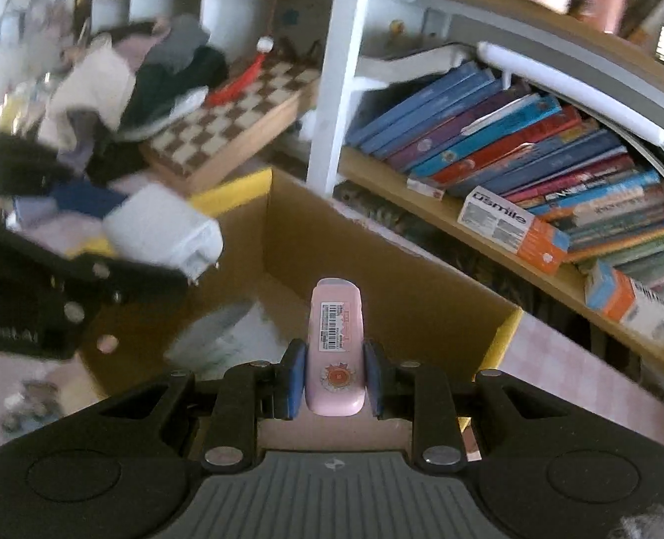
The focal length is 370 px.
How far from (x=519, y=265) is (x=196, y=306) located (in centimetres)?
37.0

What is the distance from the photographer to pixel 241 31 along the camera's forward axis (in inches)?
27.89

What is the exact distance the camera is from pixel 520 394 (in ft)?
0.249

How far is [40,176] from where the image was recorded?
13.3 centimetres

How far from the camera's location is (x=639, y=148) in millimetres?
309

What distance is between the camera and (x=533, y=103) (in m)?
0.378

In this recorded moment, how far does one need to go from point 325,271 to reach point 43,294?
9.94 inches

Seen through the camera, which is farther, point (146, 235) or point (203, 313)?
point (203, 313)

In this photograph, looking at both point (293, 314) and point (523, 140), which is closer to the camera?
point (293, 314)

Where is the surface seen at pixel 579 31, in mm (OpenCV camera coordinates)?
(252, -239, 254)

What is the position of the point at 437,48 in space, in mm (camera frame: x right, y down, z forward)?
(130, -268, 382)

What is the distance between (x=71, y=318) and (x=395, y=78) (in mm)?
459

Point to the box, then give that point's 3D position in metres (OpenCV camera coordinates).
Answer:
(394, 271), at (0.047, 0.002, 0.277)

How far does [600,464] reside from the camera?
0.149 ft

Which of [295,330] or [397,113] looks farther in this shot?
[397,113]

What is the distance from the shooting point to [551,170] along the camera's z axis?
400mm

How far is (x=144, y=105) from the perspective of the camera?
1.610 feet

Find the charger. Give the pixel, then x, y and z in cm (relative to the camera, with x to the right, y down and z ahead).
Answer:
[165,230], at (-7.8, -1.8, 16.2)

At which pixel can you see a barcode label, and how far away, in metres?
(337, 346), 0.118 metres

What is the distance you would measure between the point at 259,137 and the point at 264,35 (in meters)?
0.469
